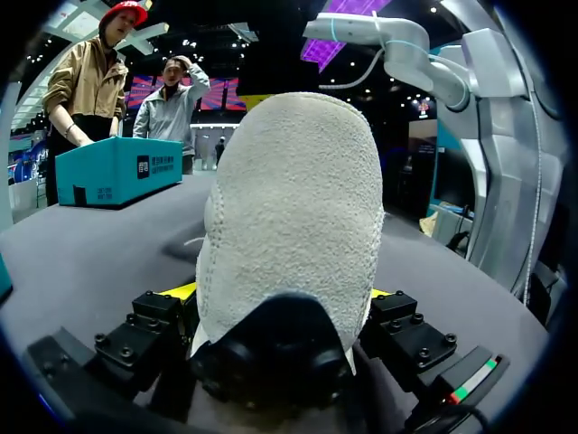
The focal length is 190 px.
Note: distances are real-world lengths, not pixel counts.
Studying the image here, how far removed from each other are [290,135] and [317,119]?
0.040ft

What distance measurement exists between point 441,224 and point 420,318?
47.00 inches

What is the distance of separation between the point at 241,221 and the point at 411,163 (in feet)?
15.689

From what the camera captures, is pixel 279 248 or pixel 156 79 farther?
pixel 156 79

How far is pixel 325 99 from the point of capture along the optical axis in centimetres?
6.3

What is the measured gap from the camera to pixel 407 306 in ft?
0.206

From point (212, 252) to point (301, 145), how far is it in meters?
0.046

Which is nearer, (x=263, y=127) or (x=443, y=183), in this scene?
(x=263, y=127)

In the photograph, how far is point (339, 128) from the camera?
63mm

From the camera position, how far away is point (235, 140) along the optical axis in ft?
0.216

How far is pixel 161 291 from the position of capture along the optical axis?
0.123m

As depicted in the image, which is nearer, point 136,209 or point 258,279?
point 258,279

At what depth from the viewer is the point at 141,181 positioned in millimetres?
357

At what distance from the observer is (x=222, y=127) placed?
16.829 ft

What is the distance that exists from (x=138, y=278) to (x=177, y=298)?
0.347ft

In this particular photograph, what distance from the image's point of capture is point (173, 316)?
2.40 inches

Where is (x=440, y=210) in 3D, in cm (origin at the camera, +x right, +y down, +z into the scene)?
(97.1, -3.9, 88.1)

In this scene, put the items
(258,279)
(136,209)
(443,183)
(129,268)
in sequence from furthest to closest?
1. (443,183)
2. (136,209)
3. (129,268)
4. (258,279)

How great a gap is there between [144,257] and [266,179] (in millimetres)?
184

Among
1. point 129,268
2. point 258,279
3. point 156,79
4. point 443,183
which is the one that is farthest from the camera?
point 156,79

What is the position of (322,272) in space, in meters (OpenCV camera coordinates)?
(0.012, 0.017, 0.056)

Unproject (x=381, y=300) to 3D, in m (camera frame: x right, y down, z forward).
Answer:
(0.045, 0.038, 0.072)

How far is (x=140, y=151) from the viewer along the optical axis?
0.331 m
